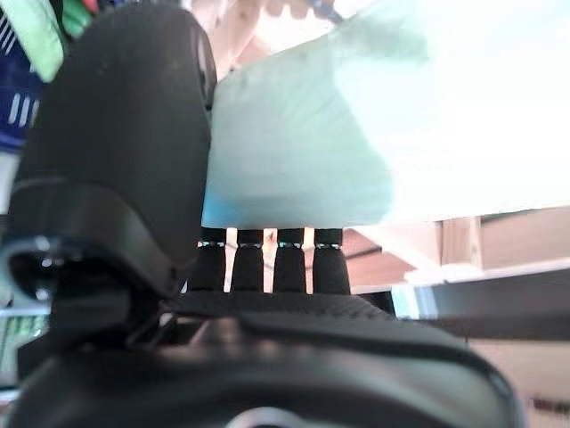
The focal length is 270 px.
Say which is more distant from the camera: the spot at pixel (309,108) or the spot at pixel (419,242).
The spot at pixel (419,242) is further away.
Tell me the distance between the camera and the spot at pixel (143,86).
Somewhere near 6.0 cm.
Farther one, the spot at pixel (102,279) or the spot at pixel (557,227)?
the spot at pixel (557,227)
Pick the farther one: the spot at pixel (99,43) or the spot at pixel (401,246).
The spot at pixel (401,246) is more distant.
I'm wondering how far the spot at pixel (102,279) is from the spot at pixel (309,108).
About 6.9 cm apart.
